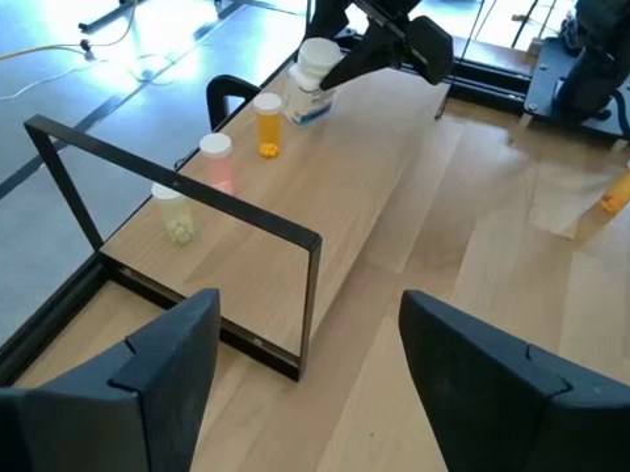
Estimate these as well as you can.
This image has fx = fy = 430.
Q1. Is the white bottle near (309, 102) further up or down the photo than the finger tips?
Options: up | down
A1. up

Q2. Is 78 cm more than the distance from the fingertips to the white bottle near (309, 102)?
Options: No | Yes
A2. Yes

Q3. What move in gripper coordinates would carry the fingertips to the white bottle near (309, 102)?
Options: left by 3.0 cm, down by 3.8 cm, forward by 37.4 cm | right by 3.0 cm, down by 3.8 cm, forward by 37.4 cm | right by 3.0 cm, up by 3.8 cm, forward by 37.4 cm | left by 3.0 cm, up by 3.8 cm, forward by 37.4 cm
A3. right by 3.0 cm, up by 3.8 cm, forward by 37.4 cm

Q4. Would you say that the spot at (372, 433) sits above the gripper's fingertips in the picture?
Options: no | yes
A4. no

